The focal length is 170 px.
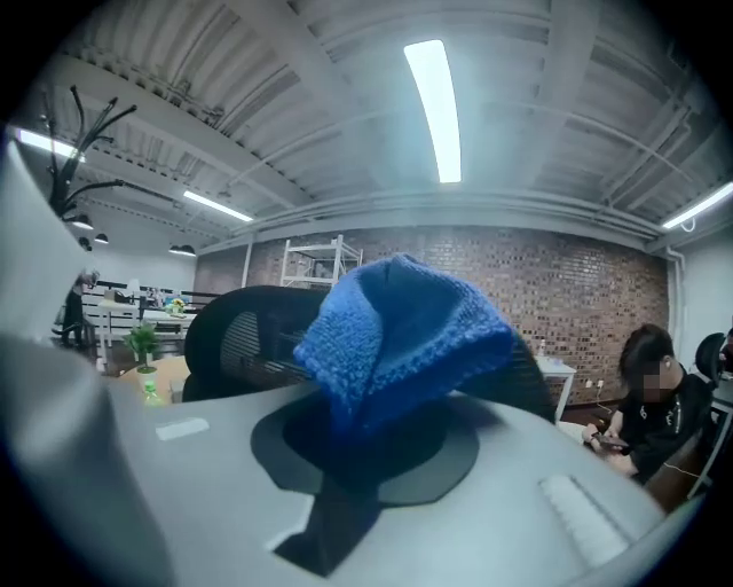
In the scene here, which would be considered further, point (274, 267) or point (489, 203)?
point (274, 267)

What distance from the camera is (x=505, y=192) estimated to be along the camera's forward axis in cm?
145.6

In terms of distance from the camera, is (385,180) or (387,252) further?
(387,252)

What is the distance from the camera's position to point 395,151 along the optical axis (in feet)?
5.543

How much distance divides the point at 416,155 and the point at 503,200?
3.746 ft

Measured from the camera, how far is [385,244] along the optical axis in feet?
8.285

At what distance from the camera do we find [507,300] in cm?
177.4

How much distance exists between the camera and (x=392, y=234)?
2492mm

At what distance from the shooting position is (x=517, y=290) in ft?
5.694

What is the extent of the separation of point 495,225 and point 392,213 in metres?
1.457

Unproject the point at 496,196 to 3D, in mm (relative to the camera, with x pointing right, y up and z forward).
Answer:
(1485, 1101, 1585)

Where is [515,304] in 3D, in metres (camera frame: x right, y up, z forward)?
(1.795, -0.155, 1.727)

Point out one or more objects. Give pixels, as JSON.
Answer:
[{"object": "cloth", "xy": [395, 331]}]

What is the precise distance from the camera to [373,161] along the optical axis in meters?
1.599

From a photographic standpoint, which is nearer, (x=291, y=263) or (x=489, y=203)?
(x=489, y=203)

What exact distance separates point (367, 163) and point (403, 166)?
583 mm

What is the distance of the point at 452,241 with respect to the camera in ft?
6.948

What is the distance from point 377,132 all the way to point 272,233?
10.996 ft
